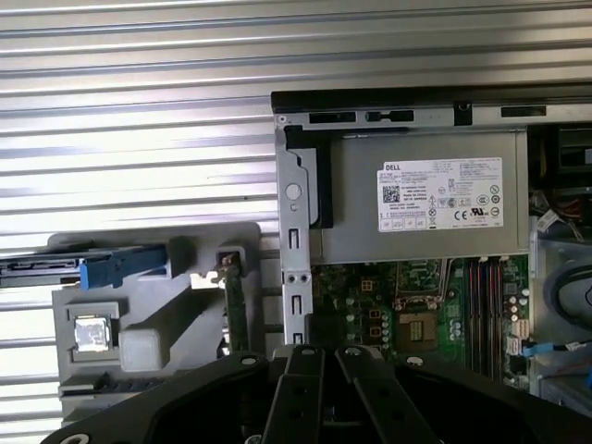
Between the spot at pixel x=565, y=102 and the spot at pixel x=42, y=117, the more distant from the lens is the spot at pixel x=42, y=117.
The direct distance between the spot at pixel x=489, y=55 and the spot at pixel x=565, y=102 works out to 19.1 centimetres.
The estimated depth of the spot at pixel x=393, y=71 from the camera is 36.9 centimetres.
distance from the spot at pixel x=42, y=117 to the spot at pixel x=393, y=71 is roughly 36.3 centimetres
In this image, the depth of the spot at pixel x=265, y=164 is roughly 37.4 centimetres.
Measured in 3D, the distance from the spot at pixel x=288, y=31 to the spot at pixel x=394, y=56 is 11.1 centimetres.
